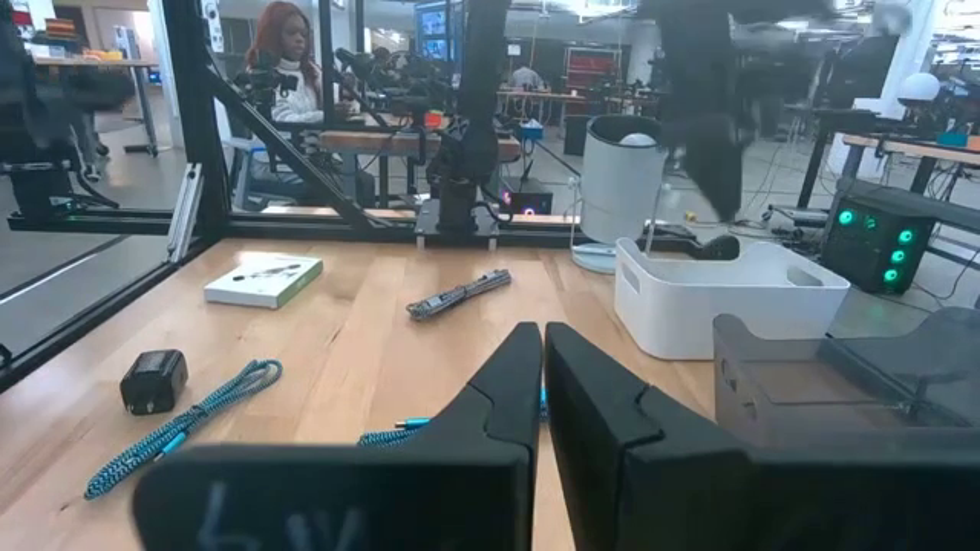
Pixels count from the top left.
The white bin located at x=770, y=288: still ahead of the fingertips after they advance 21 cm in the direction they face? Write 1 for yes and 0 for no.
1
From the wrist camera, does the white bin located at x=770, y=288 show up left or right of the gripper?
Easy: right.
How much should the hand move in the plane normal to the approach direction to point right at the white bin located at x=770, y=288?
The gripper should go 24.8 cm to the right and 11.7 cm down.
